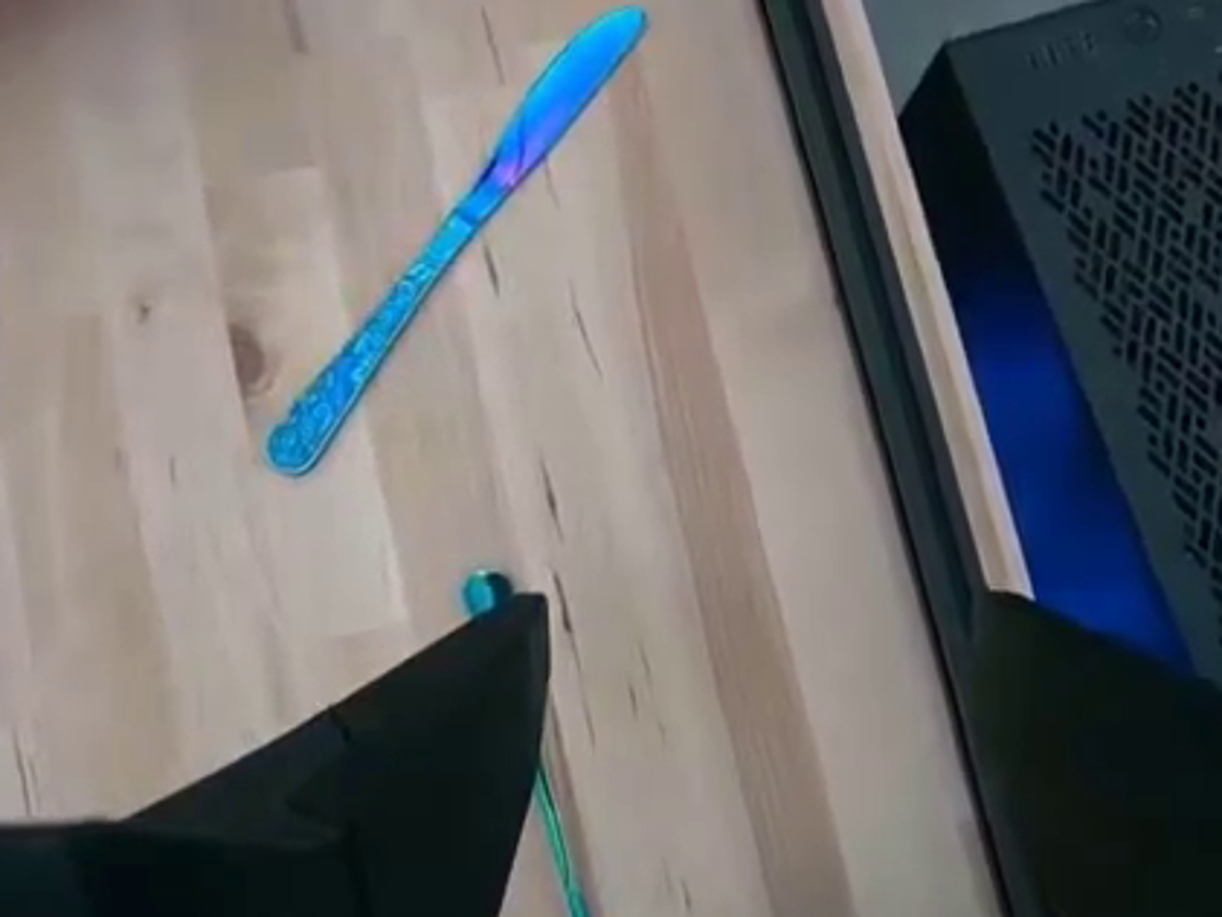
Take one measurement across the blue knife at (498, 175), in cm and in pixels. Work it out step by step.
True size: about 22.4 cm
Edge pixels: (275, 468), (626, 9)
Size in pixels = sqrt((626 - 275)^2 + (468 - 9)^2) = 578 px
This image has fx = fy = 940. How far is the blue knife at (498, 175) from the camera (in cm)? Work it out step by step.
Depth = focal length * true size / size in pixels = 940 * 22.4 / 578 = 36.4 cm
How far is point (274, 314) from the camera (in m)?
0.348
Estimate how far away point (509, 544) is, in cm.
34.2
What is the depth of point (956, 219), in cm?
57.7
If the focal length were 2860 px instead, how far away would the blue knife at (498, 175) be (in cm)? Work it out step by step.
Depth = focal length * true size / size in pixels = 2860 * 22.4 / 578 = 110.8 cm
